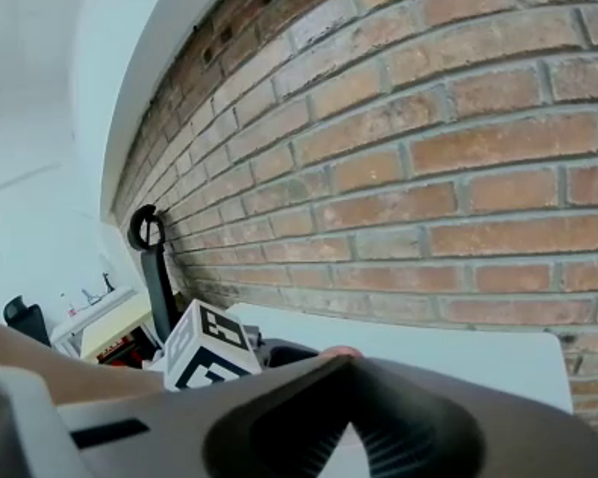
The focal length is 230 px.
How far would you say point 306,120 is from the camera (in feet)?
1.108

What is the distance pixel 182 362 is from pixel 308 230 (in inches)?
11.46

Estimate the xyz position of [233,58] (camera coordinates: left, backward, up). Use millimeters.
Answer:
(142, -387, 340)

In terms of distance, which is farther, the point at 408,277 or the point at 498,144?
the point at 408,277

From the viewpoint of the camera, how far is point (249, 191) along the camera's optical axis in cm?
49.1

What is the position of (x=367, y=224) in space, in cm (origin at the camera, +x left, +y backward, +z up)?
(-10.1, -33.4, 2.2)

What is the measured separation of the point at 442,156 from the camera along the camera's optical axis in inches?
8.94

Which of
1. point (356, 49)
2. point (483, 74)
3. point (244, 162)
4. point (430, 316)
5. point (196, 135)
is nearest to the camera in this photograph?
point (483, 74)

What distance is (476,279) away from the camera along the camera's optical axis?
9.66 inches

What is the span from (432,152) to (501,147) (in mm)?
82

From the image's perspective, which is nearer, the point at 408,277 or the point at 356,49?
the point at 356,49

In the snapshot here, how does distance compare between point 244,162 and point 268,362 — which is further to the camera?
point 244,162

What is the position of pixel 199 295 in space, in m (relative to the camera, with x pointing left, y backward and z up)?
(0.440, -0.993, -0.239)

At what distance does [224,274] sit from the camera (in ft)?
2.377

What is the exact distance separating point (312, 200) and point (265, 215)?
133mm

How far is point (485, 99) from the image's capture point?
17.2 centimetres

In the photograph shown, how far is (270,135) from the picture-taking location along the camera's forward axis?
1.299 ft

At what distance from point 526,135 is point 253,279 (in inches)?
24.50

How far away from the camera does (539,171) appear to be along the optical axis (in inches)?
6.09

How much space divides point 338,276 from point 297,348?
16.1 centimetres

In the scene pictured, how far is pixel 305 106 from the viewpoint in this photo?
330 millimetres

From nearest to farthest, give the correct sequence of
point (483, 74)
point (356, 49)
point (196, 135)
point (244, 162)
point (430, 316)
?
point (483, 74) → point (356, 49) → point (430, 316) → point (244, 162) → point (196, 135)

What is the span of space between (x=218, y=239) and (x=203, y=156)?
0.741 feet
